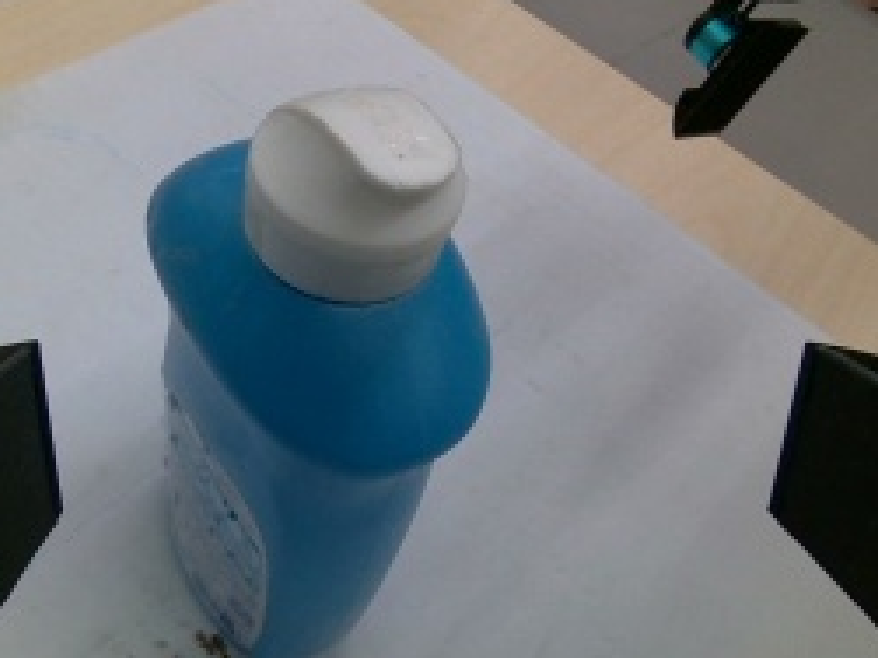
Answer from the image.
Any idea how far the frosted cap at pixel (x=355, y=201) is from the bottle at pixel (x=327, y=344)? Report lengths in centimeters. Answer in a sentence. The Euclidean distance from the frosted cap at pixel (x=355, y=201) to the bottle at pixel (x=327, y=344) measures 2.5cm.
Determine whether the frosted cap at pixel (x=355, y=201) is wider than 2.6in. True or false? False
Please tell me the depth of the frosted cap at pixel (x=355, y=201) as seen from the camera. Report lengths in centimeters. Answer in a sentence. Seen from the camera, the frosted cap at pixel (x=355, y=201) lies at a depth of 10.2cm.
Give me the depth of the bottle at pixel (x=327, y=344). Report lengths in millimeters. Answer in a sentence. The bottle at pixel (x=327, y=344) sits 118mm from the camera.
